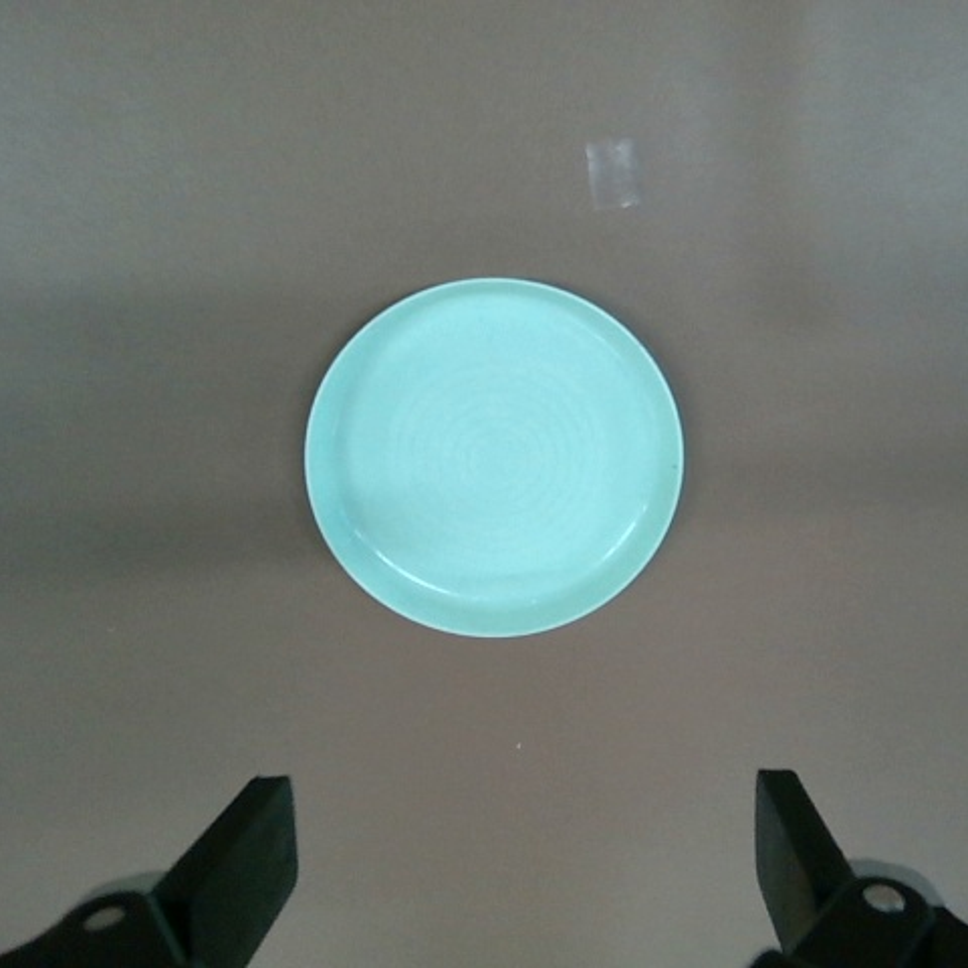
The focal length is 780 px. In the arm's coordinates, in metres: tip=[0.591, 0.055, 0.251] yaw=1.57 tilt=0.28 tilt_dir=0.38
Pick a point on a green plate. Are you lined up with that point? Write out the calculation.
Green plate: pixel (495, 452)
Where the gripper would land: (505, 450)
Offset right in the picture ≈ -0.005 m
Offset up in the picture ≈ -0.001 m
Picture right, in the arm's axes = (cos(yaw), sin(yaw)) = (cos(1.57), sin(1.57)) = (0.001, 1.000)
Picture up, in the arm's axes = (-sin(yaw), cos(yaw)) = (-1.000, 0.001)
Move = offset right × picture right + offset up × picture up = -0.005 × (0.001, 1.000) + (-0.001) × (-1.000, 0.001) = (0.001, -0.005) m
New position = tip + move = (0.591, 0.055) + (0.001, -0.005) = (0.592, 0.050) m
Distance to move = √(0.001² + (-0.005)²) = 0.005 m
Lined up (within 0.02 m)? 0.005 < 0.02, so yes
